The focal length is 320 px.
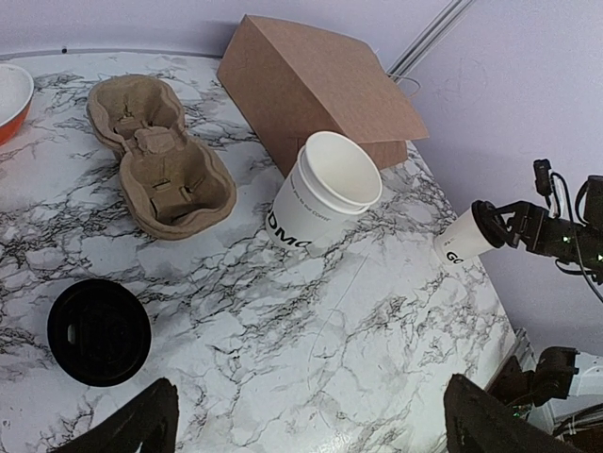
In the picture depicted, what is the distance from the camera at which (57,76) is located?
12.15 inches

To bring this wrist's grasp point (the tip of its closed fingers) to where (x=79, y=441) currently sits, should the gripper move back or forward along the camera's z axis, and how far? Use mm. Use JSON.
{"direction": "back", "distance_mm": 41}

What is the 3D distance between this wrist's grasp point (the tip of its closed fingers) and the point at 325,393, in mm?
247

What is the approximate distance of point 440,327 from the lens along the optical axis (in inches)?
17.82

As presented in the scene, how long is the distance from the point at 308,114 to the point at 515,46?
0.564 meters

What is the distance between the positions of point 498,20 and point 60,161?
868mm

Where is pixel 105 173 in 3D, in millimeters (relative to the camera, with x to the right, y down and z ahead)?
(-221, -65, 298)

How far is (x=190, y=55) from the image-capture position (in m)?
0.484

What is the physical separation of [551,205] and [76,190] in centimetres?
60.8

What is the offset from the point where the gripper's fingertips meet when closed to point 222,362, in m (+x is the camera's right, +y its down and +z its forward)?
(-0.080, 0.069, 0.182)

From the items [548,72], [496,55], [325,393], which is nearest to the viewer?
[325,393]

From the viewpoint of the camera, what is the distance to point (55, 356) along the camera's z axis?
0.591 ft

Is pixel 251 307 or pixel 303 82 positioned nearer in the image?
pixel 251 307

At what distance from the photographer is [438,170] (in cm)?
74.5

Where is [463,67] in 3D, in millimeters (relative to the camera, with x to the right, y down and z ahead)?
(377, -399, 636)

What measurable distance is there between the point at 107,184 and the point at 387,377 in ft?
1.298

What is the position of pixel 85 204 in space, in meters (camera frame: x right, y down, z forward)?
(-0.227, -0.029, 0.271)

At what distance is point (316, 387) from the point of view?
0.309m

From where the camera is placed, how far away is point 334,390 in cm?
31.7

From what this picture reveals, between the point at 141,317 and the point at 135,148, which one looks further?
the point at 135,148

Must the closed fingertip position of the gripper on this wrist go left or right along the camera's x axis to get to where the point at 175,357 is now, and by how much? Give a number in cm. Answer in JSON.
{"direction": "left", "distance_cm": 11.9}

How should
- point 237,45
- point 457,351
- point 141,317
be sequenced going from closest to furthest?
1. point 141,317
2. point 237,45
3. point 457,351

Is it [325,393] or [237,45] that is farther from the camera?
[237,45]

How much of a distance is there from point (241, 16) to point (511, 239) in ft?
1.859

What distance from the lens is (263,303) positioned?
32.7 centimetres

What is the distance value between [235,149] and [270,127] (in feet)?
0.188

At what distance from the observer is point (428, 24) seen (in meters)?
0.639
